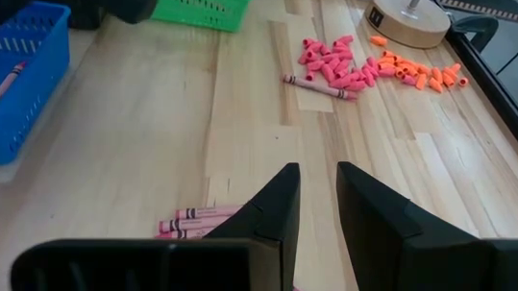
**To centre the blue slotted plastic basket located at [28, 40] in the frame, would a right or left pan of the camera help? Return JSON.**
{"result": "left"}

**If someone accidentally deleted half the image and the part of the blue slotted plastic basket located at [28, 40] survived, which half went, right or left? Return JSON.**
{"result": "right"}

